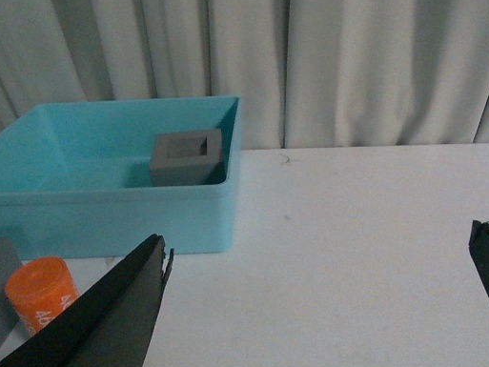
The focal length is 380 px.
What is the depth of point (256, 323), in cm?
36.2
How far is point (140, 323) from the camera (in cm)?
8.5
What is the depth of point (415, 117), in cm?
61.5
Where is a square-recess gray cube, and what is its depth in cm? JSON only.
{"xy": [186, 157], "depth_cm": 46.5}
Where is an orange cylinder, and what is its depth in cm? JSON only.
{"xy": [39, 290], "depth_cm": 30.1}
